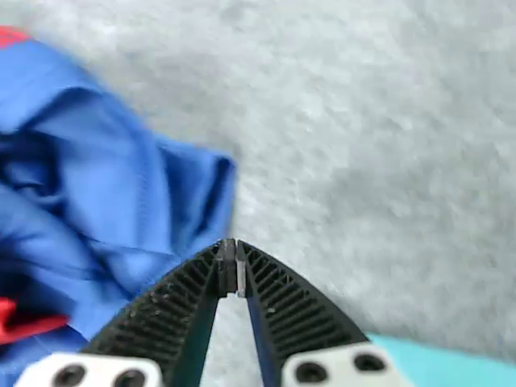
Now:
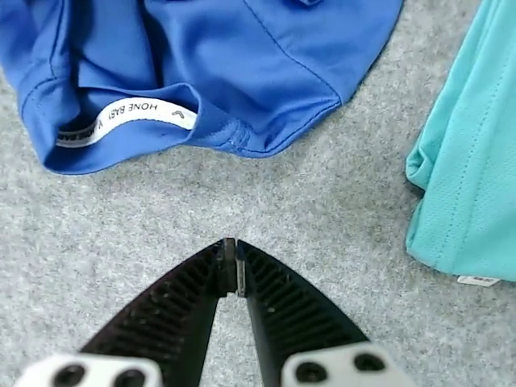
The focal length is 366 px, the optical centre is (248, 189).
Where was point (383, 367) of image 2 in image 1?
on the gripper
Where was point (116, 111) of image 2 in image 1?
out of view
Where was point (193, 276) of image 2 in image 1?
on the gripper
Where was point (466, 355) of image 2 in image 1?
out of view
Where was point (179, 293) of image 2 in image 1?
on the gripper
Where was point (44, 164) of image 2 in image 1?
out of view
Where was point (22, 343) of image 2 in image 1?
out of view
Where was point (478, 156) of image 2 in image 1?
out of view
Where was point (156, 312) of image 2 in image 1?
on the gripper
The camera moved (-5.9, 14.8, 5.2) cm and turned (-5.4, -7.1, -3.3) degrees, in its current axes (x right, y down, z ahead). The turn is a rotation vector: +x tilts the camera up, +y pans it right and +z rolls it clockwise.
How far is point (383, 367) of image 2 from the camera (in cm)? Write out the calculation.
Same point in image 1: it moves with the camera, so can't triangulate
Depth by eye ≈ 7.6 cm
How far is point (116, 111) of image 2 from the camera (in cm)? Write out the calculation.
Same point in image 1: out of view, so can't triangulate
Depth by eye ≈ 15.0 cm
